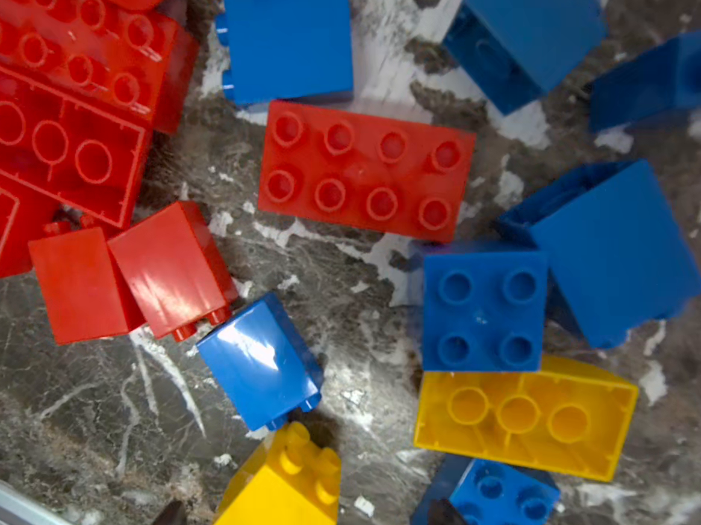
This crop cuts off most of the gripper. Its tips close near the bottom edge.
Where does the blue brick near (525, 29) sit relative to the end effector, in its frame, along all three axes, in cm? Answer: right 5.5 cm, up 9.8 cm, forward 5.7 cm
